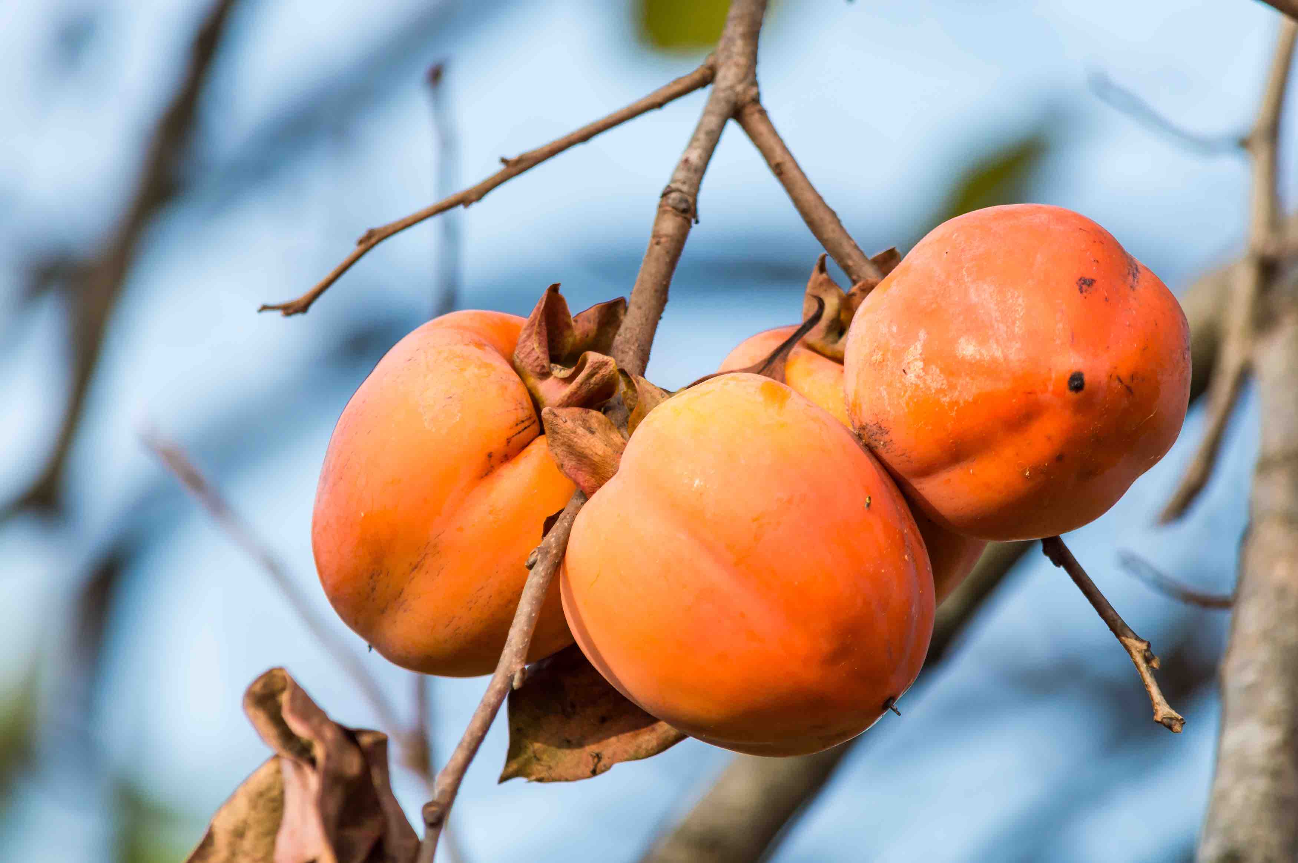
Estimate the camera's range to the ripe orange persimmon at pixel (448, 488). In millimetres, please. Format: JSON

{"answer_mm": 382}

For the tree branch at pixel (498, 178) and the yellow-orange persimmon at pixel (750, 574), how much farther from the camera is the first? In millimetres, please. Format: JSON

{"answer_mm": 91}

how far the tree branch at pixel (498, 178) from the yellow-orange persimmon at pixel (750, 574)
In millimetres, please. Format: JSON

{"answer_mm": 130}

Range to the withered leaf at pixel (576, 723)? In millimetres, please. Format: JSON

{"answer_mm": 390}

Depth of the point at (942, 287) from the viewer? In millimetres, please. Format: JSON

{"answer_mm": 356}

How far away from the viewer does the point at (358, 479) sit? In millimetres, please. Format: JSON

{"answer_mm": 385}

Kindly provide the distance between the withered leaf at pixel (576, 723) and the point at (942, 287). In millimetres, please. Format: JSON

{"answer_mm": 111}

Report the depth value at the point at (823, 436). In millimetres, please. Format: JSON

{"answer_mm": 351}

